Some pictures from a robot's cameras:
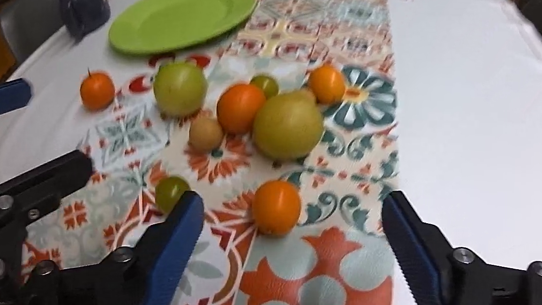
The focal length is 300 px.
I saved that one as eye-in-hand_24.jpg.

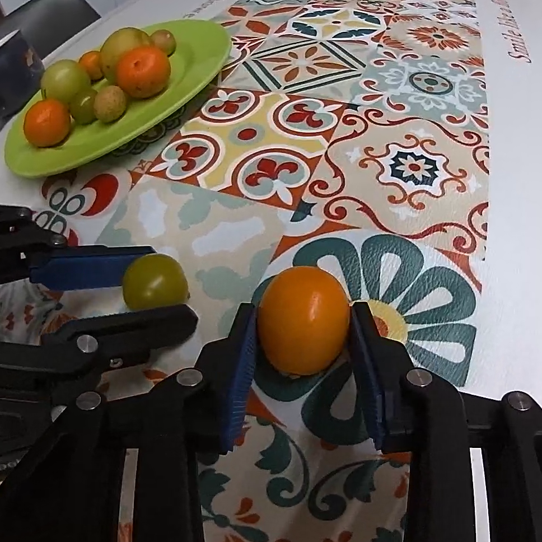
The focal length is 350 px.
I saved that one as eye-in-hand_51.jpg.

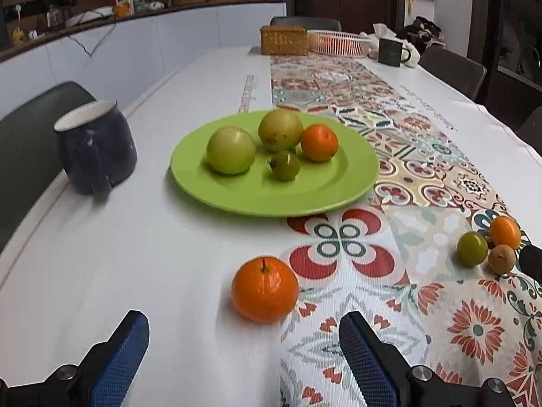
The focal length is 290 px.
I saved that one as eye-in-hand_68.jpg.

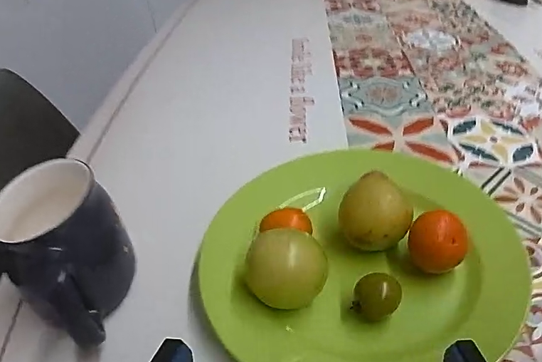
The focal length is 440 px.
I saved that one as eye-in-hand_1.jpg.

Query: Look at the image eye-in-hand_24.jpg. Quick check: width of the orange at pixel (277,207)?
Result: 31 millimeters
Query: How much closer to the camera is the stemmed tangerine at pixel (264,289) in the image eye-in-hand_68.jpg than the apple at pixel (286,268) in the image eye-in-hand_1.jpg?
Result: 89 millimeters
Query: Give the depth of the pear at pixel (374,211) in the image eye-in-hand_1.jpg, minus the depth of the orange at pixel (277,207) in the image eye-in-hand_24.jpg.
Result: 103 millimeters
